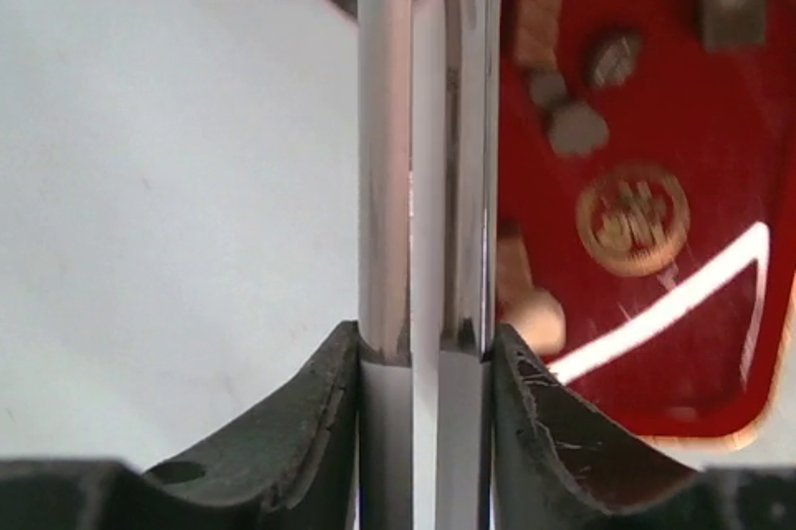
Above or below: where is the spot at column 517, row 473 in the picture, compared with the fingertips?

The spot at column 517, row 473 appears below the fingertips in the picture.

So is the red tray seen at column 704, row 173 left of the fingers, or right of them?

Right, that's it.

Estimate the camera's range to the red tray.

34.8 cm, roughly.

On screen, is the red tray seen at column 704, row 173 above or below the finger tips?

In the image, the red tray seen at column 704, row 173 is above the finger tips.

